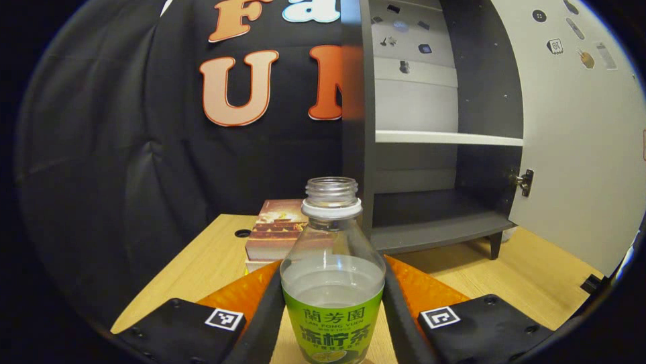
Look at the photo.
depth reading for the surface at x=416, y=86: 0.51 m
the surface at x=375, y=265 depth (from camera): 0.11 m
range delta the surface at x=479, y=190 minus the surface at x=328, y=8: -0.10 m
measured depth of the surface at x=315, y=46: 0.61 m
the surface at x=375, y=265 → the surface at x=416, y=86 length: 0.59 m
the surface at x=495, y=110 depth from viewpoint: 0.36 m
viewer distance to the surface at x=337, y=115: 0.68 m
